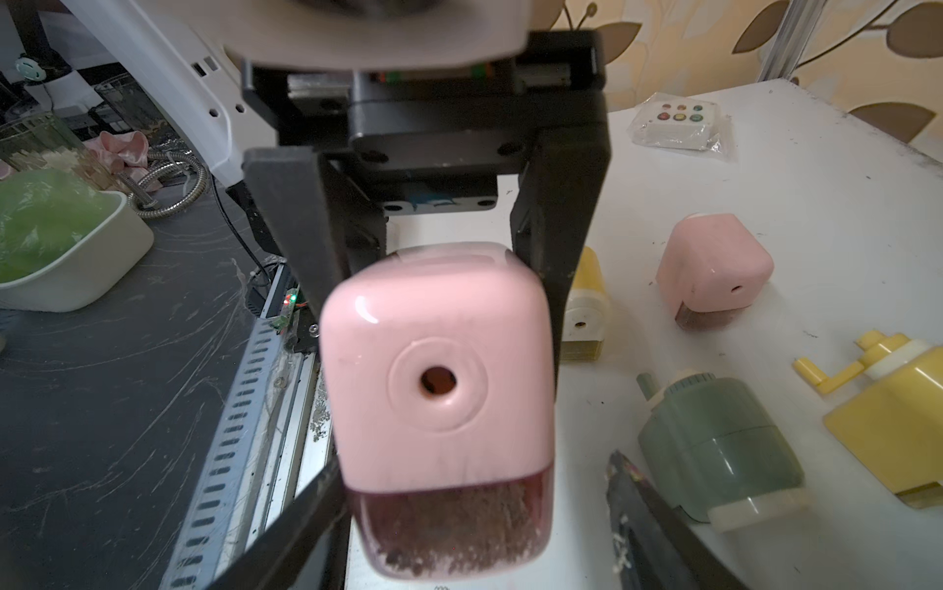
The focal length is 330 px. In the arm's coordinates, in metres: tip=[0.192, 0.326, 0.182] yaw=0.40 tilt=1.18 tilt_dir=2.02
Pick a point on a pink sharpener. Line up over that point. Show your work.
Pink sharpener: at (715, 271)
Going straight down, the gripper lands at: (481, 478)
Gap right in the picture ~ 0.172 m
Gap up in the picture ~ 0.157 m
Picture right, in the arm's axes = (cos(yaw), sin(yaw)) = (cos(0.40), sin(0.40)) = (0.921, 0.389)
Picture up, in the arm's axes = (-sin(yaw), cos(yaw)) = (-0.389, 0.921)
Move = gap right * picture right + gap up * picture up = 0.172 * (0.921, 0.389) + 0.157 * (-0.389, 0.921) = (0.097, 0.212) m
Goal = tip + move = (0.192, 0.326) + (0.097, 0.212) = (0.289, 0.538) m
Length of the move = sqrt(0.097**2 + 0.212**2) = 0.233 m
Lined up before the move (within 0.02 m)? 0.233 >= 0.02, so no
